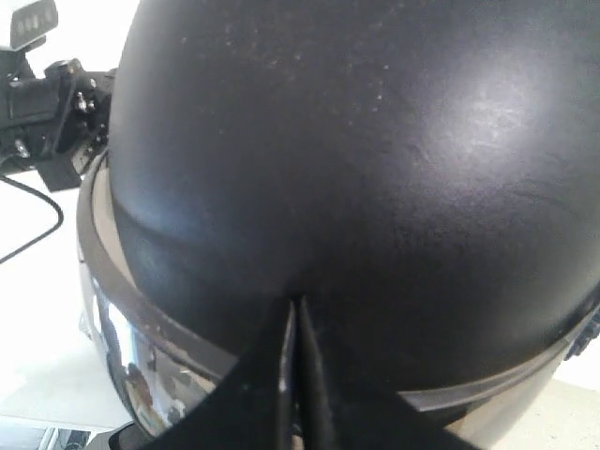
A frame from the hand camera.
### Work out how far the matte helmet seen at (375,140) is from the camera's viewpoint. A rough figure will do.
approximately 4 in

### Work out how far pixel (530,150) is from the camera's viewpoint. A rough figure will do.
approximately 4 in

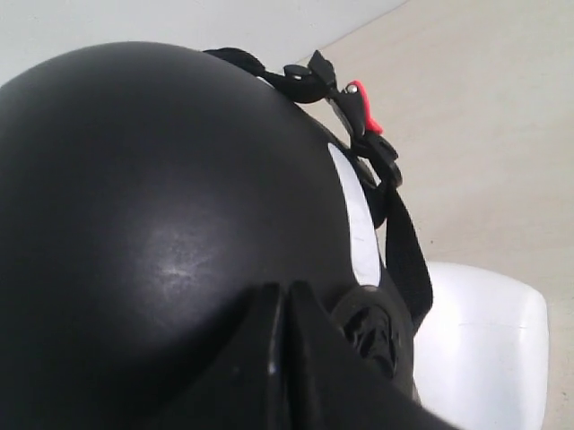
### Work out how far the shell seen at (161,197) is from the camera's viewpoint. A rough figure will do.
approximately 4 in

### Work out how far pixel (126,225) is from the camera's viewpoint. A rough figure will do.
approximately 4 in

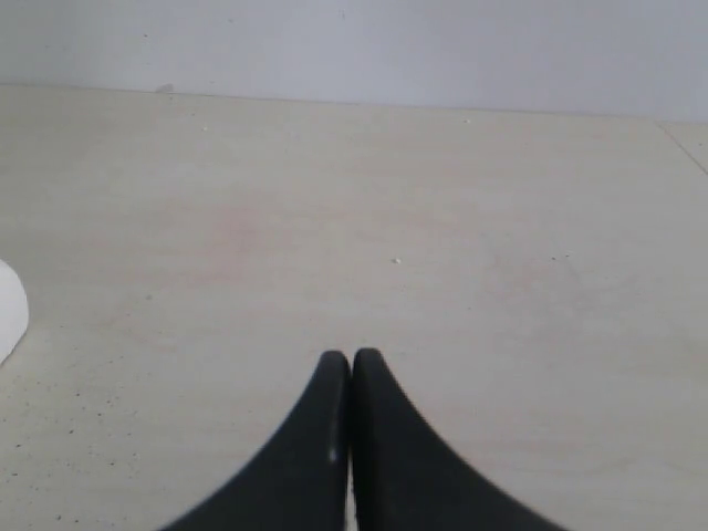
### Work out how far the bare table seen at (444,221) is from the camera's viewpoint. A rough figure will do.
approximately 19 in

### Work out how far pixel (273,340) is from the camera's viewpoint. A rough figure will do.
approximately 14 in

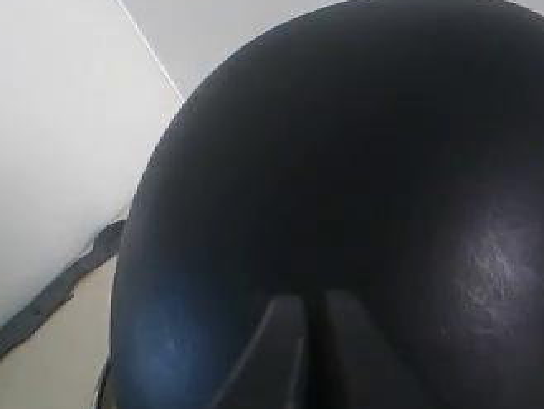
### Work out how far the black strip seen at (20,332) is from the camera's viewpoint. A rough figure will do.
approximately 42 in

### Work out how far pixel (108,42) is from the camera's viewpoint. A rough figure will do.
approximately 44 in

